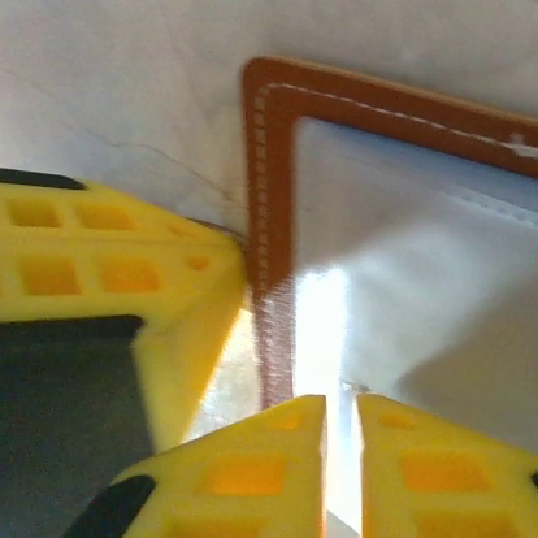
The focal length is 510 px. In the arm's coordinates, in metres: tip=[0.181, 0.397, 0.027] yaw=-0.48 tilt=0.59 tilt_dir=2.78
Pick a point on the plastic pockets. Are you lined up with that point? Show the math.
Plastic pockets: at (507, 304)
Spot straight below the gripper: (367, 385)
Gap right in the image: about 0.022 m
Gap up in the image: about 0.031 m
Image right, in the arm's axes = (cos(yaw), sin(yaw)) = (cos(-0.48), sin(-0.48)) = (0.887, -0.462)
Image up, in the arm's axes = (-sin(yaw), cos(yaw)) = (0.462, 0.887)
Move = gap right * image right + gap up * image up = 0.022 * (0.887, -0.462) + 0.031 * (0.462, 0.887) = (0.034, 0.017) m
New position = tip + move = (0.181, 0.397) + (0.034, 0.017) = (0.215, 0.414) m
Length of the move = sqrt(0.034^2 + 0.017^2) = 0.038 m
Lined up (within 0.02 m)? 0.038 >= 0.02, so no
